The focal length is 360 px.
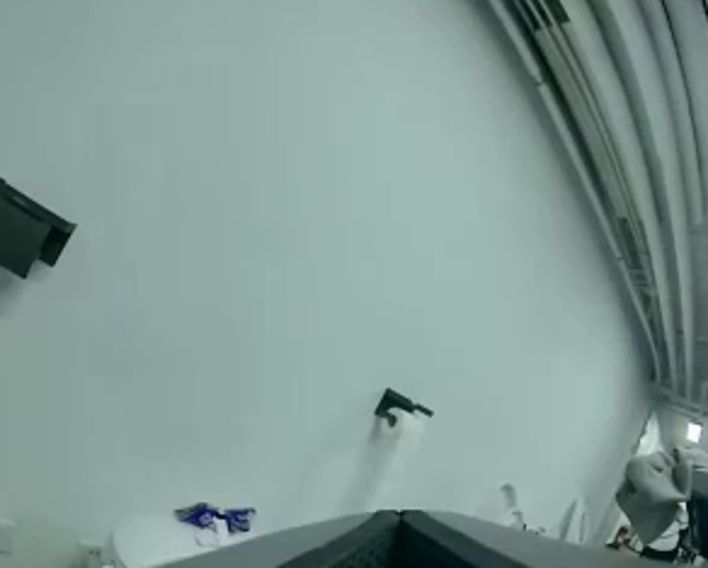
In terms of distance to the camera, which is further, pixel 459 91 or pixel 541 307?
pixel 541 307

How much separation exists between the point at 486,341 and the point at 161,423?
122.4 cm

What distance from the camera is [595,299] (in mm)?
2082

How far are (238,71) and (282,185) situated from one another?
0.298m

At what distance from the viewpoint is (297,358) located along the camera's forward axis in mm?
986

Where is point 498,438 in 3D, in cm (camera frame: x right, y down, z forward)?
(70.8, 75.4, 160.7)

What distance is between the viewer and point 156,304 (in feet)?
2.564

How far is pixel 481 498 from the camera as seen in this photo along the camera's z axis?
1.595 meters

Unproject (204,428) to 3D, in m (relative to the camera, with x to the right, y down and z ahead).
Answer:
(-0.384, 0.354, 0.853)

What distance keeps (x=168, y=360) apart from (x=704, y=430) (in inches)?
232.99

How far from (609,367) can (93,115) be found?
3268mm

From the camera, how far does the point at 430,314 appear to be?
1.255 meters

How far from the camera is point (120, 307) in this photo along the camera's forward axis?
29.01 inches

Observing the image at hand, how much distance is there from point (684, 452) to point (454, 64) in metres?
1.355

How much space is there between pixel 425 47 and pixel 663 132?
1.083 m

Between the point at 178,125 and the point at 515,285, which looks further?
the point at 515,285

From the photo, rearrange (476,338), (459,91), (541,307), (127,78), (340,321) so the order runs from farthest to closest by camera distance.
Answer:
(541,307), (476,338), (459,91), (340,321), (127,78)

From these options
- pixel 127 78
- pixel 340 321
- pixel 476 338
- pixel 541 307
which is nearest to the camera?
pixel 127 78

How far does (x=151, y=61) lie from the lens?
2.350 ft

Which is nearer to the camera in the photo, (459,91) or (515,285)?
(459,91)

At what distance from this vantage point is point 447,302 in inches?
51.07

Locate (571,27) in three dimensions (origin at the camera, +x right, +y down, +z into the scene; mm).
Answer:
(795, -1019, 1141)

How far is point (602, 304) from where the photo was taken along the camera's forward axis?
7.112 ft
